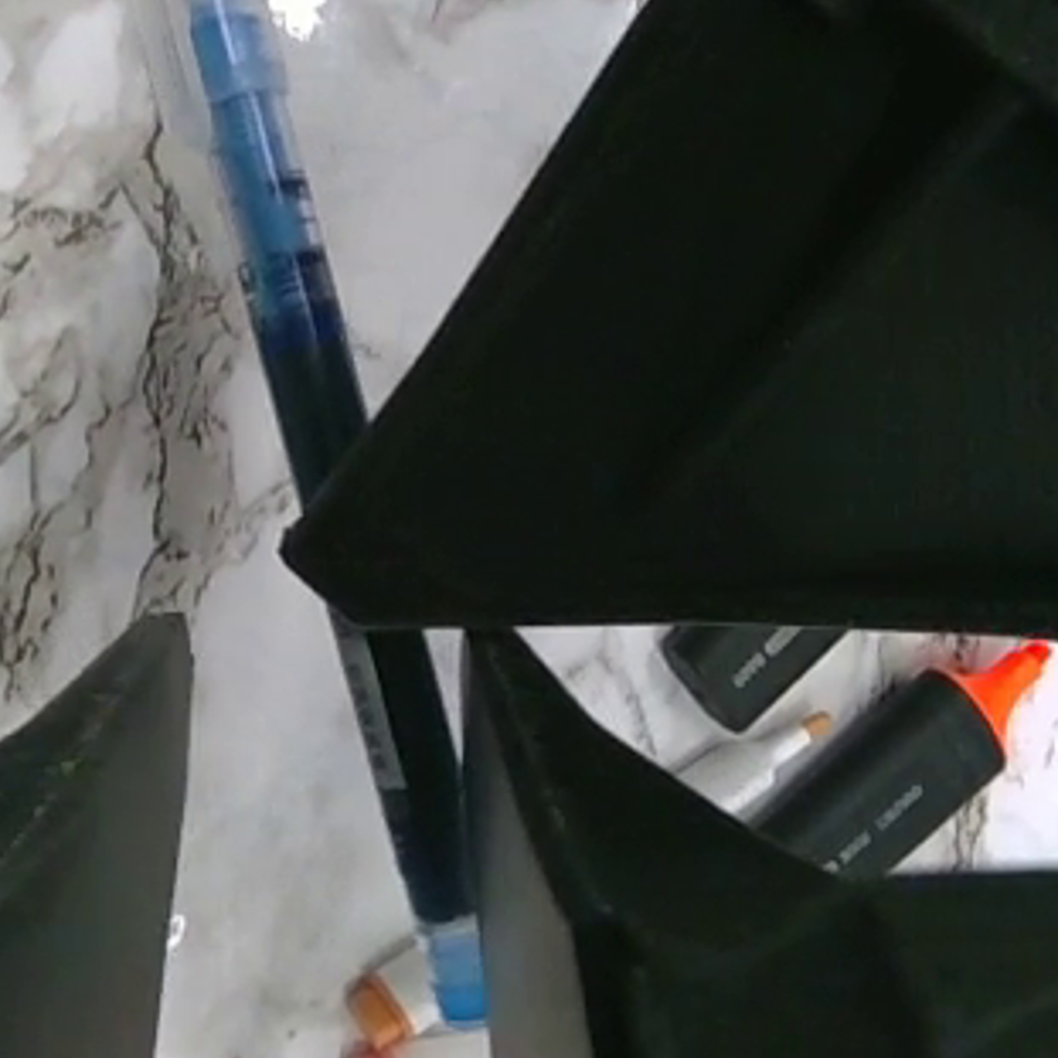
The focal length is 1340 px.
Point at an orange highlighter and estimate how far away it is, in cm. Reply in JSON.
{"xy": [879, 787], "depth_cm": 26.7}
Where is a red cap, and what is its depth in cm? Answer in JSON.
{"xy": [1015, 675], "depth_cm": 28.3}
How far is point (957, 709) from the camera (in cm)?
27.2
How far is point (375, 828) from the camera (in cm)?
24.5
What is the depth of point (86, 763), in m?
0.099
